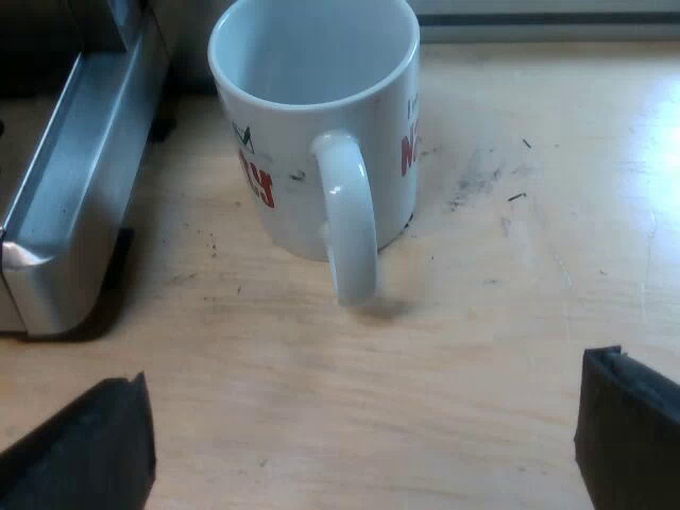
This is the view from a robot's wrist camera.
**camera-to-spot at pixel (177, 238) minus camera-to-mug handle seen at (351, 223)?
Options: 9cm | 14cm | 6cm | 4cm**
9cm

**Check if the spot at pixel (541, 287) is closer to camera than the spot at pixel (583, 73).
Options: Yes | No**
Yes

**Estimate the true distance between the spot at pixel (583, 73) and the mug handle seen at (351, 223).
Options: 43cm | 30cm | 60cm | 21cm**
21cm

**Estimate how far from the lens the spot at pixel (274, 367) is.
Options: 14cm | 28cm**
28cm

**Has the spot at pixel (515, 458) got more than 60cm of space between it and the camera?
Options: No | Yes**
No

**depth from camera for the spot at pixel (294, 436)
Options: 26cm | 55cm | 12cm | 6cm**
26cm

